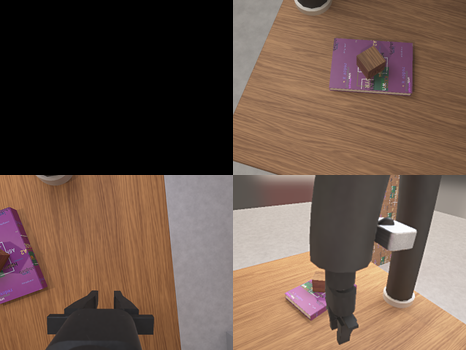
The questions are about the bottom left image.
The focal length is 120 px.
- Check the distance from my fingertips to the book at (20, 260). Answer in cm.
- 20.5 cm.
